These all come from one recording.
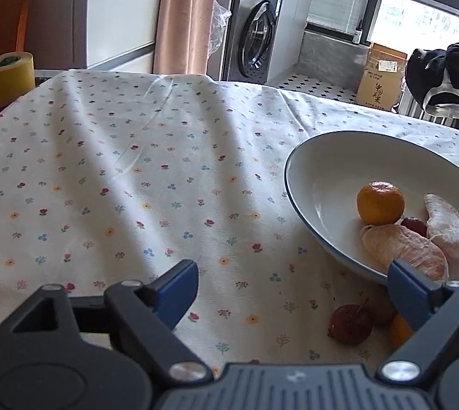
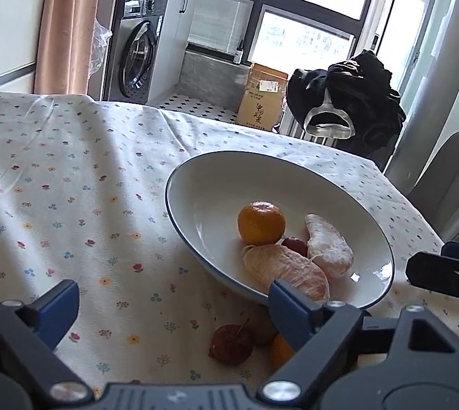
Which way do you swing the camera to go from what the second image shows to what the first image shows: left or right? left
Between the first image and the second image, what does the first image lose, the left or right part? right
